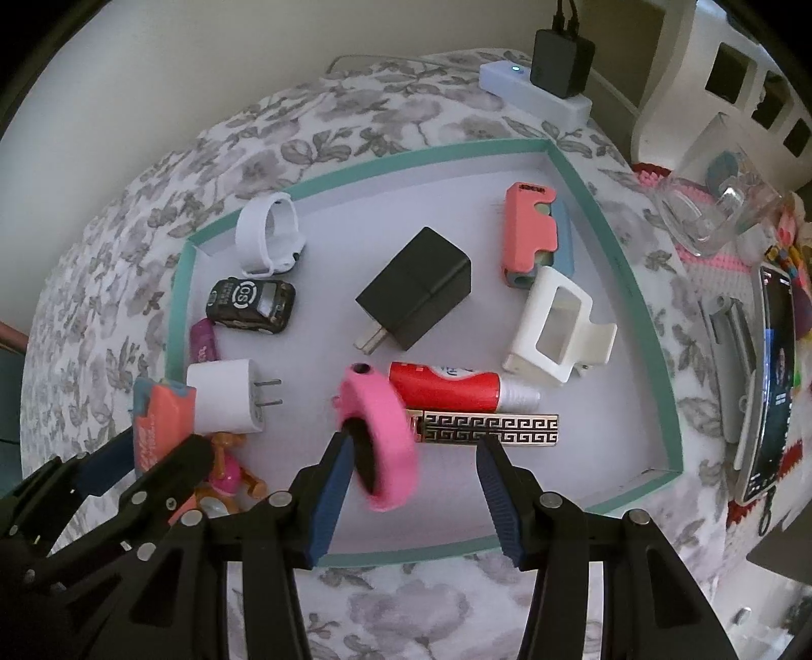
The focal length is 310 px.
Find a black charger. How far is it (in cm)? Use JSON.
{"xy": [416, 290], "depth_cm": 13.7}
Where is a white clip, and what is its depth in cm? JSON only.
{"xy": [559, 325], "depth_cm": 14.3}
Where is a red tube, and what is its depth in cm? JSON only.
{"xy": [447, 391], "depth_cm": 13.9}
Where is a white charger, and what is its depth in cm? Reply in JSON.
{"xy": [226, 401], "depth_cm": 14.6}
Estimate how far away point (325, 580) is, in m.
0.146
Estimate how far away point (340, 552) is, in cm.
14.9
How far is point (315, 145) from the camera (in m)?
0.234
